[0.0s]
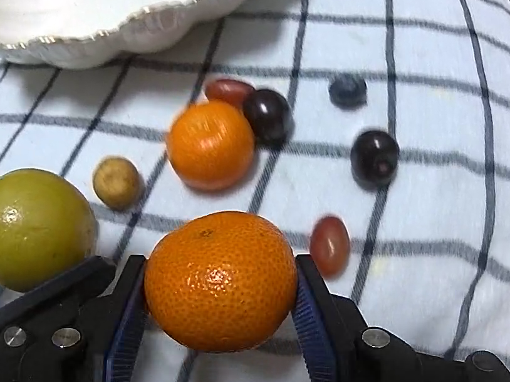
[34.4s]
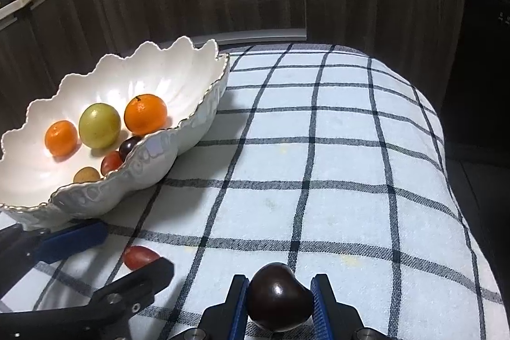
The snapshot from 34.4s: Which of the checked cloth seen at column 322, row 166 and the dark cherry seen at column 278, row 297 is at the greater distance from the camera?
The checked cloth.
